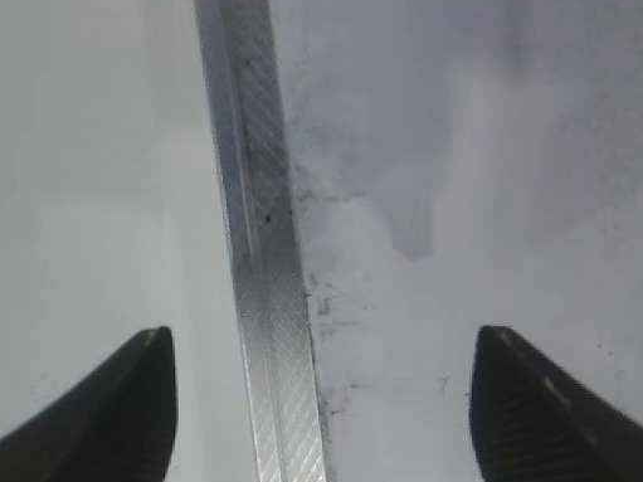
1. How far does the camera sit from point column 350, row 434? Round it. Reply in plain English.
Roughly 17 cm.
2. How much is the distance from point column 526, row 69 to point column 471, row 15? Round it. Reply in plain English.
Estimated: 2 cm.
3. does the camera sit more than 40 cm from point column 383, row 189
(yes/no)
No.
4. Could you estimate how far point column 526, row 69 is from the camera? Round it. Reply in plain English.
The camera is 15 cm from point column 526, row 69.
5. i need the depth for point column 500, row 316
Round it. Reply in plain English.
Roughly 16 cm from the viewpoint.
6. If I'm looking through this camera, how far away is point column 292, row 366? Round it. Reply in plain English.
Somewhere near 16 cm.
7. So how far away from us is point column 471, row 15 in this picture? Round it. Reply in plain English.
About 15 cm from the camera.
